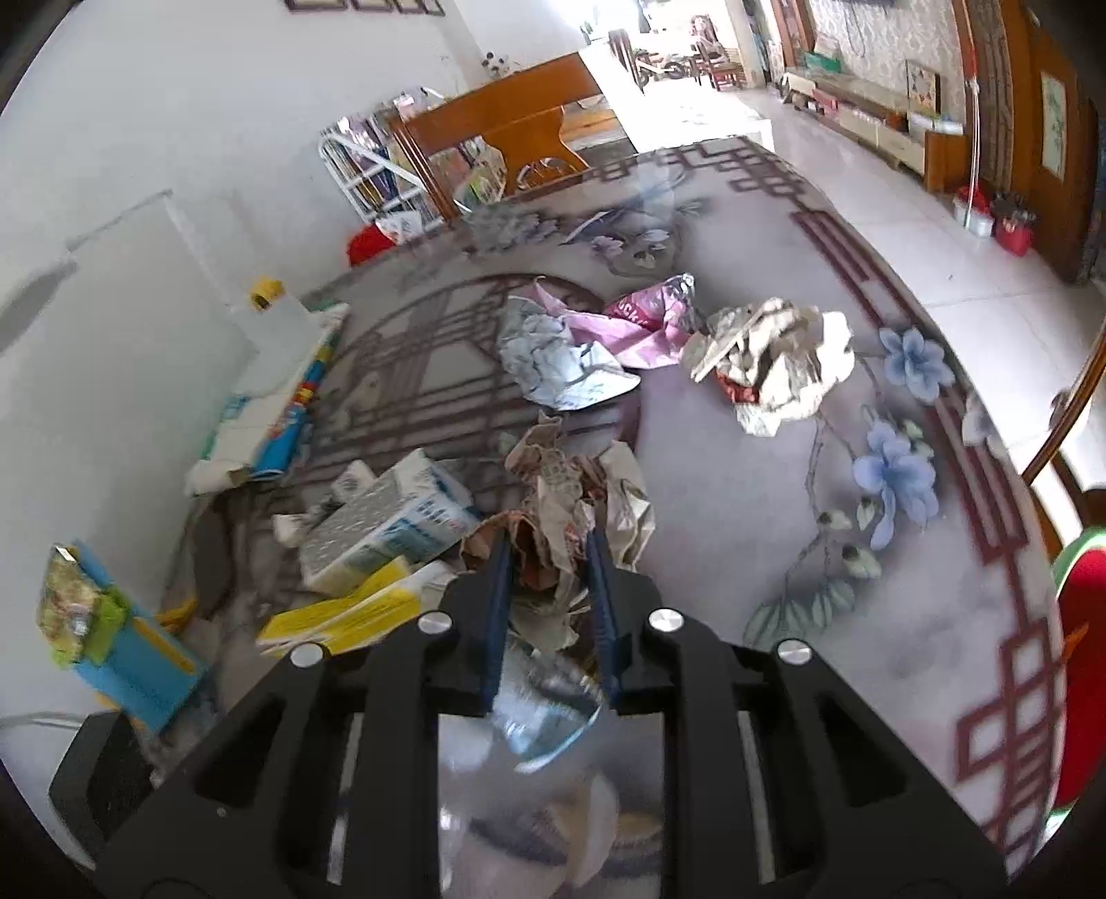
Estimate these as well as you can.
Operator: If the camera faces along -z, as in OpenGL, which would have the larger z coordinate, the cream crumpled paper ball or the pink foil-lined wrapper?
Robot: the cream crumpled paper ball
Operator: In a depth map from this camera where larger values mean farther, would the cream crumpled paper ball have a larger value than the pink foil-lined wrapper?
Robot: no
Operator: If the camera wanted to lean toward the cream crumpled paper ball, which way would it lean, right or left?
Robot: right
